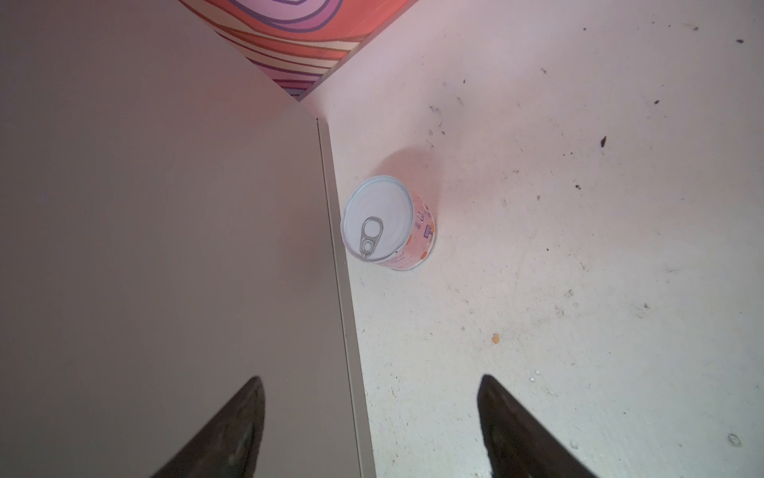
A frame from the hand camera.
### How far should you strafe to line up with the pink can near (386, 223) (cm)? Just the number. Use signs: + is right.
+2.0

### Estimate the distance between the camera and the pink can near (386, 223). I need it in cm. Just the number.
23.4

